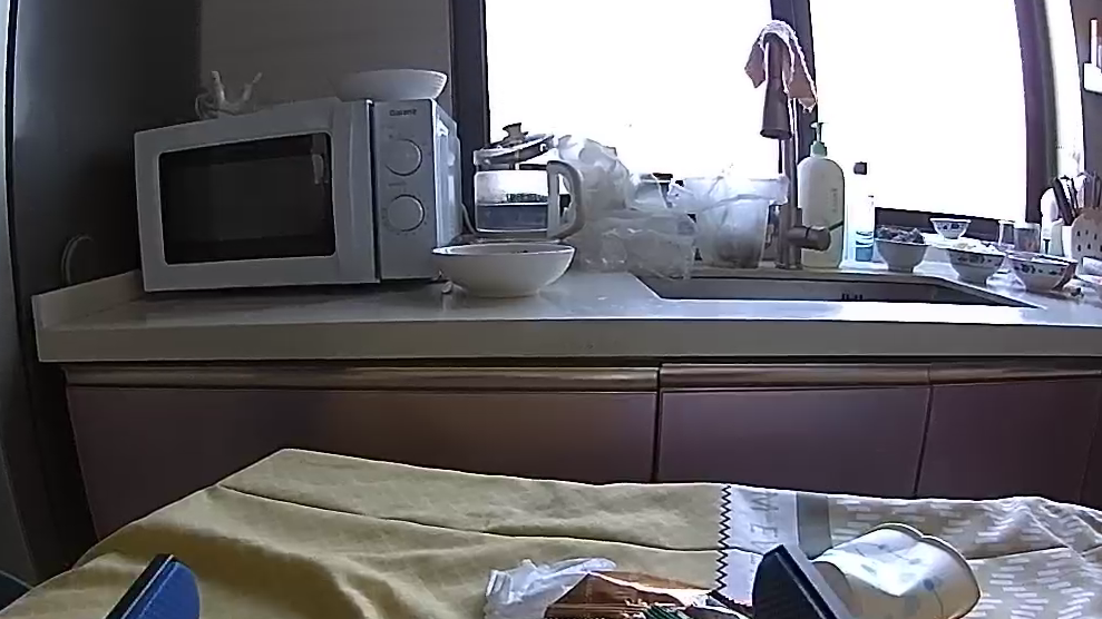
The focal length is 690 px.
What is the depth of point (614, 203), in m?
1.174
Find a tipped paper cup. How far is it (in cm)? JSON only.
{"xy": [903, 575], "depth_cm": 26.6}
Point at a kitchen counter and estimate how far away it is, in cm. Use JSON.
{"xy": [579, 324], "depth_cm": 69.5}
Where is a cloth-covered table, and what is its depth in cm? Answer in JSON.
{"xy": [267, 602], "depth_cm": 34.8}
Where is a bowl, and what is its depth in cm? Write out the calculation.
Pixel: (504, 268)
Endpoints: (439, 269), (567, 269)
Apparent size = 567 - 439 = 128 px
Real size: about 16.2 cm
Distance from the camera = focal length * real size / apparent size = 690 * 16.2 / 128 = 87.3 cm
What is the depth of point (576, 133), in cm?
128.5
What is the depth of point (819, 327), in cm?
66.9
